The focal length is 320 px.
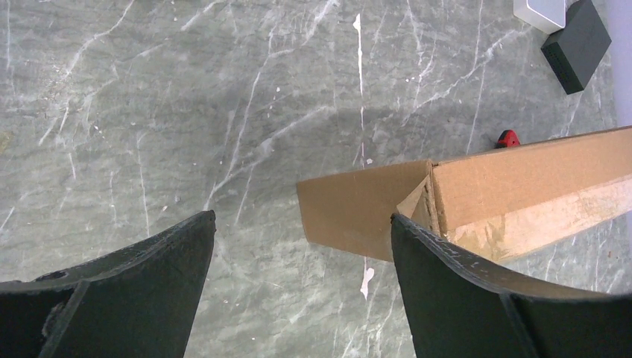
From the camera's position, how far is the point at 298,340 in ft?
1.030

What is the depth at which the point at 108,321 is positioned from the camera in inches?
2.86

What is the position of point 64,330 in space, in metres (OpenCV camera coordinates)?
(-0.047, 0.028, 0.060)

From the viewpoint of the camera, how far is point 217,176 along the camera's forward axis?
11.62 inches

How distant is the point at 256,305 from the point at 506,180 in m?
0.233

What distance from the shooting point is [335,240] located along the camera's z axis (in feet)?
0.888

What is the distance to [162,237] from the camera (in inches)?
4.20

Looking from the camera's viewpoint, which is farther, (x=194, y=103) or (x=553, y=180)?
(x=194, y=103)

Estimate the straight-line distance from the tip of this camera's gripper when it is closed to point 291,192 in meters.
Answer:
0.175

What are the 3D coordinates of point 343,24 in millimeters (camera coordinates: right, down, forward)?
(33, -180, 370)

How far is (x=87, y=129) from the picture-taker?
255 millimetres

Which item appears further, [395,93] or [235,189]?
[395,93]

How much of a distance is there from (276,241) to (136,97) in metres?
0.178

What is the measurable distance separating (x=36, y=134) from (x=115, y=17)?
11.6 centimetres

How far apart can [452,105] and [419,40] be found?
9.7 cm

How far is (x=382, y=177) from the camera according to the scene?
0.655 ft

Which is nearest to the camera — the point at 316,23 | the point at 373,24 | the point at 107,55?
the point at 107,55

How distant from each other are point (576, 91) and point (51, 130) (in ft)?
2.378

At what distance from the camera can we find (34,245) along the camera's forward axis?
235 mm

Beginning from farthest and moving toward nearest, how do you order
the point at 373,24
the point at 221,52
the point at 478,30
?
the point at 478,30 > the point at 373,24 > the point at 221,52

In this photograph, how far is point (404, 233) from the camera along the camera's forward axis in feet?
0.414

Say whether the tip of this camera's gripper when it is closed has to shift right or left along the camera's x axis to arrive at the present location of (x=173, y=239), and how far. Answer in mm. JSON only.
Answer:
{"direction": "left", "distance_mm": 41}

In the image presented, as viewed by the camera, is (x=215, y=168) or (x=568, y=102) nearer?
(x=215, y=168)

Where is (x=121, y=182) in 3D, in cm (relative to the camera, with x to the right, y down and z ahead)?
(-15.9, 0.1, 26.2)

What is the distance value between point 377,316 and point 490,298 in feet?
1.041

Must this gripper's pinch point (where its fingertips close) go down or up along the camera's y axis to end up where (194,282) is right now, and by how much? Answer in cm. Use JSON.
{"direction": "down", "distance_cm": 2.2}

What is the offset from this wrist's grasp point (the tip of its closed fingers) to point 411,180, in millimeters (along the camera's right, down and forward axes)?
(59, -18, 27)
